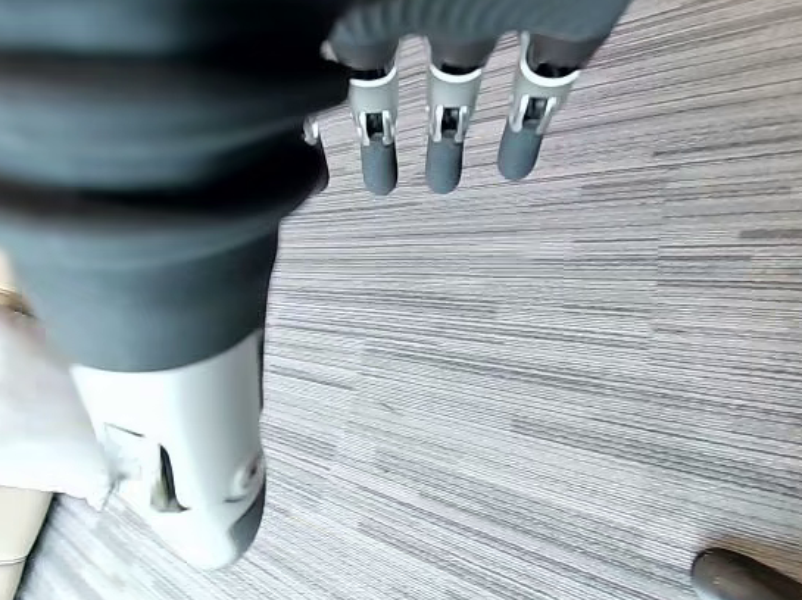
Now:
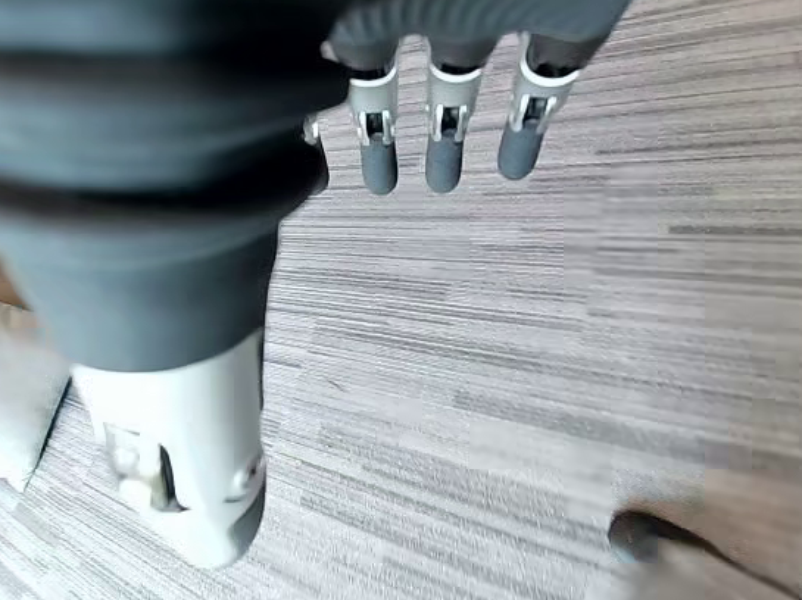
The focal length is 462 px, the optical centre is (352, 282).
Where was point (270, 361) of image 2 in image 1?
[322, 384]
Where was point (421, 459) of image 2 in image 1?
[479, 487]
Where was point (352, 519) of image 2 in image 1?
[411, 548]
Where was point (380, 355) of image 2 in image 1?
[431, 376]
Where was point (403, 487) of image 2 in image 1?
[462, 516]
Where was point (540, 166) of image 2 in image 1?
[590, 171]
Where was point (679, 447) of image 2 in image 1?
[764, 477]
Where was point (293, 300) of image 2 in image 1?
[342, 321]
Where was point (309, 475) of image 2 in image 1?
[366, 500]
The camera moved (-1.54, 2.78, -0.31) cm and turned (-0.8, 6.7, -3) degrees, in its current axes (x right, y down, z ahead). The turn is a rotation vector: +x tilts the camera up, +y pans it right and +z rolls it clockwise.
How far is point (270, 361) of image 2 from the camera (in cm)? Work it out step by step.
Same point in image 1: (322, 384)
Lens distortion: small
Without the rotation = (322, 384) rotated by (0.8, -6.7, 3) degrees = (262, 376)
Shift in y = 376 - 361 = 15 px
Pixels from centre = 376 - 282 = 94 px
Depth = (focal length · move down - pixels from centre · move ahead) / shift = (462 · 2.78 - 94 · (-0.31)) / 15 = (1284.36 - (-29.14)) / 15 = 1313.5 / 15 = 87.6 cm
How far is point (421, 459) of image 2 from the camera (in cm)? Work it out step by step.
Same point in image 1: (479, 487)
Lens distortion: small
Without the rotation = (479, 487) rotated by (0.8, -6.7, 3) degrees = (412, 479)
Shift in y = 479 - 459 = 20 px
Pixels from centre = 479 - 282 = 197 px
Depth = (focal length · move down - pixels from centre · move ahead) / shift = (462 · 2.78 - 197 · (-0.31)) / 20 = (1284.36 - (-61.07)) / 20 = 1345.43 / 20 = 67.3 cm
